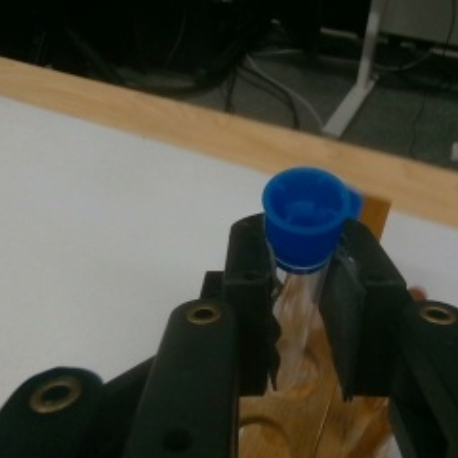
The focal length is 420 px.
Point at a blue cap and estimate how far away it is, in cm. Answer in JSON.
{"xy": [310, 203], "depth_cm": 9.0}
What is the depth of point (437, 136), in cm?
147.0
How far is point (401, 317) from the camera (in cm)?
7.2
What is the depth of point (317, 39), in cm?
156.9
